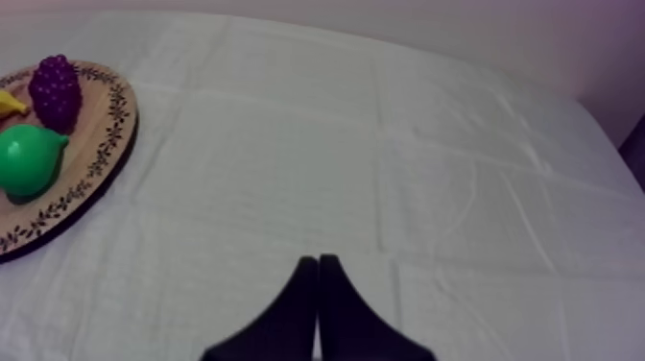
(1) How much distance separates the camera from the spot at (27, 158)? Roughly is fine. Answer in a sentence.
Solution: By my estimate, the spot at (27, 158) is 9 in from the camera.
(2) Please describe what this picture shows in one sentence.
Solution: The picture shows a creased, pale cloth-covered surface with a round wooden plate at the left holding purple grapes, a green fruit-like object and a yellow object, while dark gripper fingers appear at the bottom.
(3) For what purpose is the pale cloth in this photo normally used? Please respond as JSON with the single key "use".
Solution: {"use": "covering and protecting a table"}
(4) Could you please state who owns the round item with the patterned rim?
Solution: The owner of the round item cannot be determined from the photo.
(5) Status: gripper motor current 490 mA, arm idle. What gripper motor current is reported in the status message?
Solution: 490 mA
